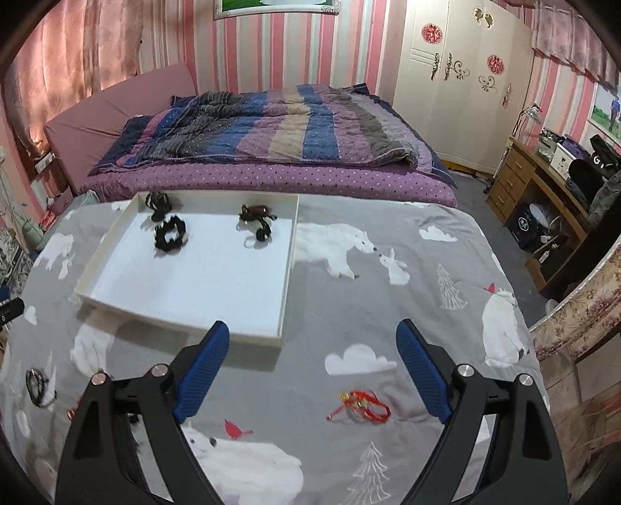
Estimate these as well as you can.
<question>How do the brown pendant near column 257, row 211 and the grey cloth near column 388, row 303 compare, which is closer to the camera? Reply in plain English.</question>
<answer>The grey cloth sits closer.</answer>
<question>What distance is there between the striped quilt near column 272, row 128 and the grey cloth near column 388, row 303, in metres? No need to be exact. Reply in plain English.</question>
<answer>The distance is about 1.2 metres.</answer>
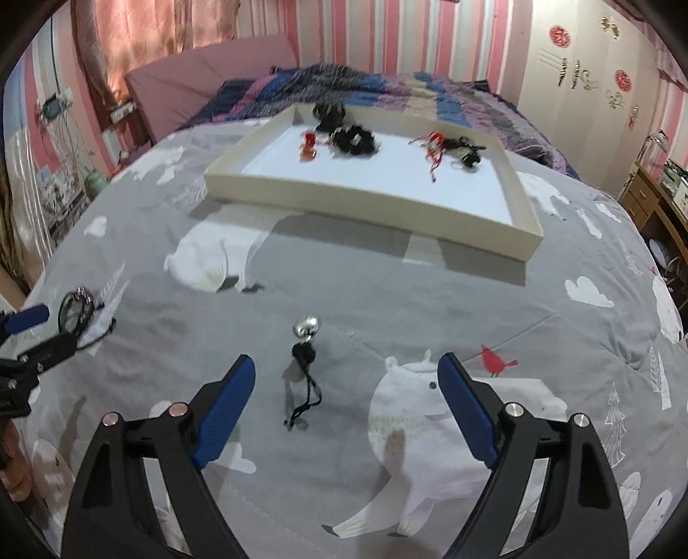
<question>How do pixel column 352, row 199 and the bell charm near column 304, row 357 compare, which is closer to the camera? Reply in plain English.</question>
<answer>The bell charm near column 304, row 357 sits closer.</answer>
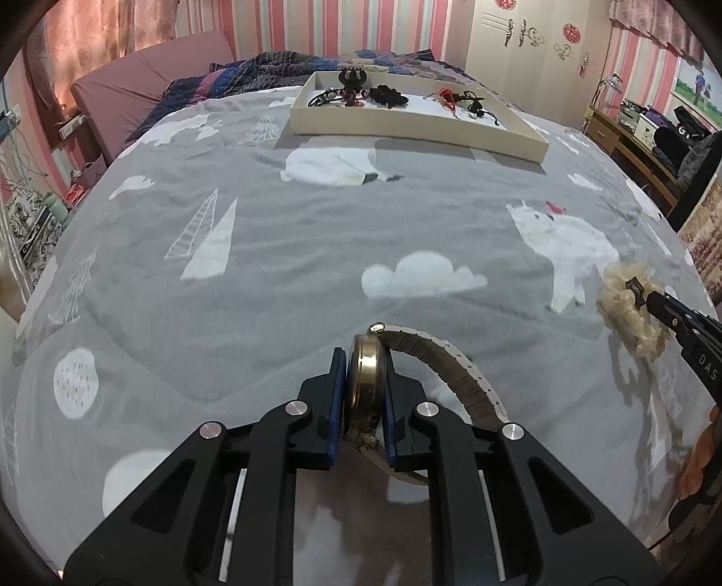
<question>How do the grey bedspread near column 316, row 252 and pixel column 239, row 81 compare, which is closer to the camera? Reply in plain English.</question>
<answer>The grey bedspread near column 316, row 252 sits closer.</answer>
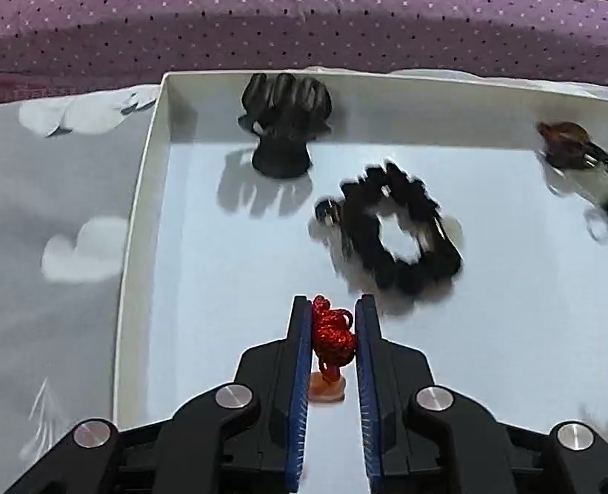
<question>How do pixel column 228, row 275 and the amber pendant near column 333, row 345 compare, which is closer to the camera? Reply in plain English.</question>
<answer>The amber pendant near column 333, row 345 sits closer.</answer>
